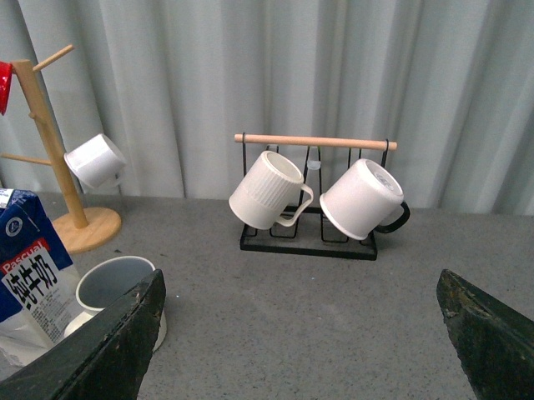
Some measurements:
[request] How far from the tips of my gripper is the cup seen at x=273, y=181?
A: 552mm
B: 371mm
[reply] B
